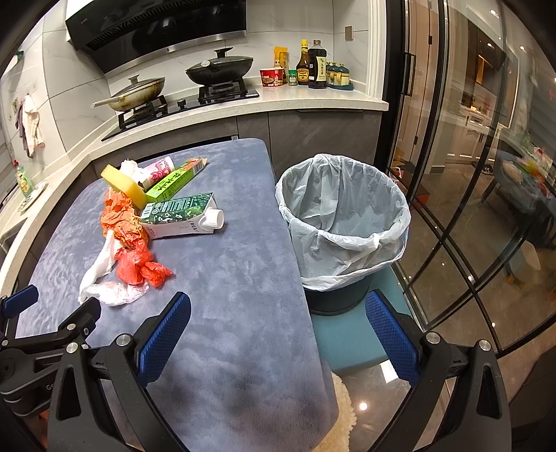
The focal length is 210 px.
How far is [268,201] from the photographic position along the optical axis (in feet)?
1.198

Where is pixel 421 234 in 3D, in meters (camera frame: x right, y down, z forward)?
(0.630, 0.000, 0.805)

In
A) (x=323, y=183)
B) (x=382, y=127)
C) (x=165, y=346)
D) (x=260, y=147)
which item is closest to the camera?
(x=165, y=346)

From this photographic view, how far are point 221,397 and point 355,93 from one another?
3.753 feet

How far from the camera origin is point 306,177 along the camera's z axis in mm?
448

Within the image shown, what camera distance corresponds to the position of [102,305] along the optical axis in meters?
0.230

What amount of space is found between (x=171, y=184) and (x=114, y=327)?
0.284 m

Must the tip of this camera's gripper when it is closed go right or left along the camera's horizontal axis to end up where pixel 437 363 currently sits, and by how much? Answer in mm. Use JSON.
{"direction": "right", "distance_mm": 53}

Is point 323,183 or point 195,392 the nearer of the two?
point 195,392

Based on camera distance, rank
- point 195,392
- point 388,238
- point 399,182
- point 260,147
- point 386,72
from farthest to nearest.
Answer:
point 399,182
point 386,72
point 260,147
point 388,238
point 195,392

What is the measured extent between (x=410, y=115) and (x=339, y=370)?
100.1 cm

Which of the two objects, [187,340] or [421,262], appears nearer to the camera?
[187,340]

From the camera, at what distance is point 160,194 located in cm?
36.4

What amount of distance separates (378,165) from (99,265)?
1.156m

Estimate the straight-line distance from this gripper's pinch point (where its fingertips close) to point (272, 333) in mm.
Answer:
108

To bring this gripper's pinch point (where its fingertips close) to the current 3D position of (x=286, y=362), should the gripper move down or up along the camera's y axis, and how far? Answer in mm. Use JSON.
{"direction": "down", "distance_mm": 92}

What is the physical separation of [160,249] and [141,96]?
0.861 metres

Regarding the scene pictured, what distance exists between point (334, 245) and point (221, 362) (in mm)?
211

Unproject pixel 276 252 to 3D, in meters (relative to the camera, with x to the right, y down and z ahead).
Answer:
(-0.004, 0.025, 0.287)

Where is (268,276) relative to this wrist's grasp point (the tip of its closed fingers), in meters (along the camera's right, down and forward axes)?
(-0.014, 0.015, 0.133)

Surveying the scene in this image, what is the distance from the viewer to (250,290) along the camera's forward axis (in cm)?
24.9

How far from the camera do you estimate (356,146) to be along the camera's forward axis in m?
0.884

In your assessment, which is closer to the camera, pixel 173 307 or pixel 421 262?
pixel 173 307

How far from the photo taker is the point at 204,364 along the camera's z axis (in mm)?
187

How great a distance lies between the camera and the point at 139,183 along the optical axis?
1.225 ft

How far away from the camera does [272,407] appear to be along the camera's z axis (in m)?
0.156

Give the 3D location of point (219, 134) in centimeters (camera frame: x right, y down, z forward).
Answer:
(-22.8, -38.1, 74.4)
